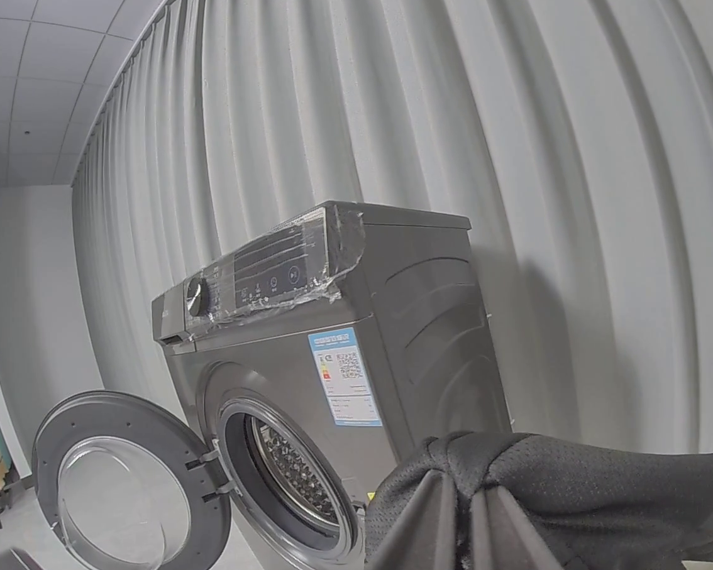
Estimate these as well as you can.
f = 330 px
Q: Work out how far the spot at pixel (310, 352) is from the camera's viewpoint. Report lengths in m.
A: 0.377 metres
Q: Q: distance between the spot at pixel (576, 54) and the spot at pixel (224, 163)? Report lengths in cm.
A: 130.8 centimetres
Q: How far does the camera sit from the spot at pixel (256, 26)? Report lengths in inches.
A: 45.7 inches
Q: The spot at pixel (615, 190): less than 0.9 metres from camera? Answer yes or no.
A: yes
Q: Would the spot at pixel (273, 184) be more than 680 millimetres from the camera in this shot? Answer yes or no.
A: yes
